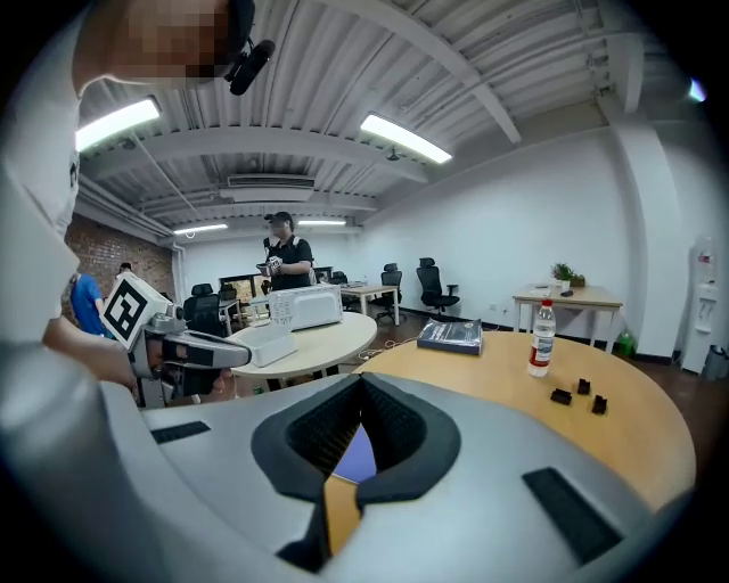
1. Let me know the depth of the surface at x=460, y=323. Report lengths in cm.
72.0
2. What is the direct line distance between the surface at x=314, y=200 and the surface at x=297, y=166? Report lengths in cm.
99.7
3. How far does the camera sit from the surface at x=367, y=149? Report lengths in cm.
213.9
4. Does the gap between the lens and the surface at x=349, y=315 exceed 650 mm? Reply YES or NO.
YES
